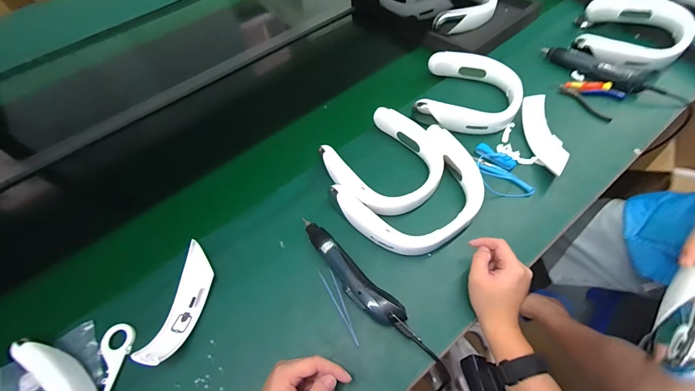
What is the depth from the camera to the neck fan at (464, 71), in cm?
67.3
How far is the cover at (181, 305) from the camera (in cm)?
48.0
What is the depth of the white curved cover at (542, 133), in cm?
61.1
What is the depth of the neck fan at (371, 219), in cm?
55.1
